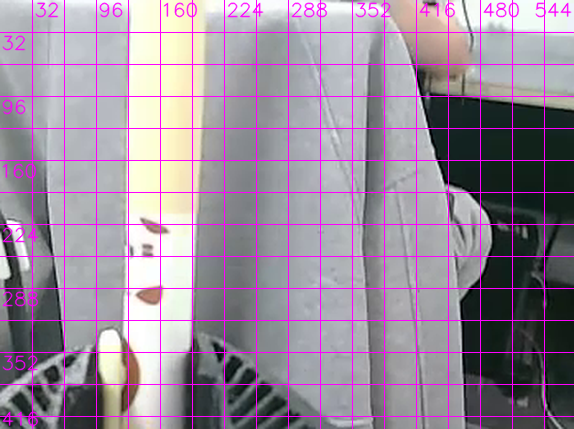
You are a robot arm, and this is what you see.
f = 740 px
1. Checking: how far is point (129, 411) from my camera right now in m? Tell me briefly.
The range from the camera to point (129, 411) is 0.130 m.
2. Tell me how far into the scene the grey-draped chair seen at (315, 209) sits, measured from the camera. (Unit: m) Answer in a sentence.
The distance from the camera to the grey-draped chair seen at (315, 209) comes out to 0.503 m.
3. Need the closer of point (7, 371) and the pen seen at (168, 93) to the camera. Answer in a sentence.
Weighing point (7, 371) against the pen seen at (168, 93) for camera distance, the nearer is the pen seen at (168, 93).
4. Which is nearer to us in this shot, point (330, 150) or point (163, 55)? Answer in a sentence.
In this photo, of point (330, 150) and point (163, 55), the one closer to the camera is point (163, 55).
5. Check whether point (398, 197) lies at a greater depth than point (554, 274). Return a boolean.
False
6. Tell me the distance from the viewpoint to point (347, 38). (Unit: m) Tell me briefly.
The picture puts point (347, 38) at a depth of 0.490 m.
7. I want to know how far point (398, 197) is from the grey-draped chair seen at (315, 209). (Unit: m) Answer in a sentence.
Between point (398, 197) and the grey-draped chair seen at (315, 209), the distance is 0.059 m.
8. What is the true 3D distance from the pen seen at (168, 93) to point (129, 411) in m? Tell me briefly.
The pen seen at (168, 93) and point (129, 411) are 0.057 m apart.
